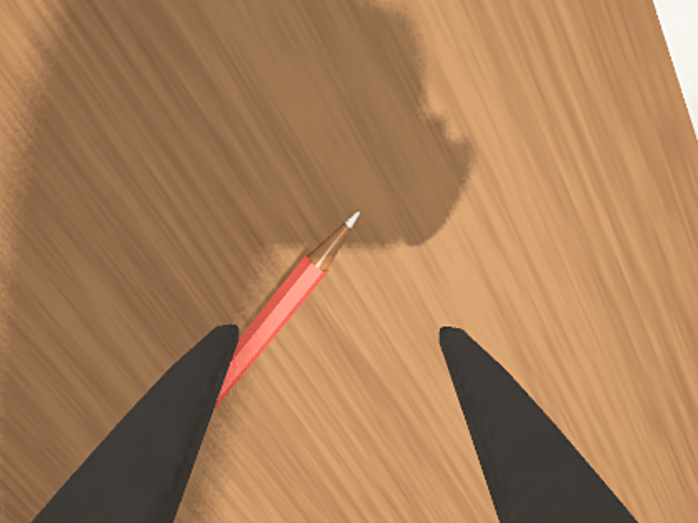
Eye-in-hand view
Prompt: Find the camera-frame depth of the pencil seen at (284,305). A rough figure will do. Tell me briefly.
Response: Somewhere near 6 inches.

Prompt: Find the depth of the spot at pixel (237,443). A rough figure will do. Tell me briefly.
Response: Somewhere near 8 inches.

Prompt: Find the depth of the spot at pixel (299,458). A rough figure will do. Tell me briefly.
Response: Somewhere near 8 inches.

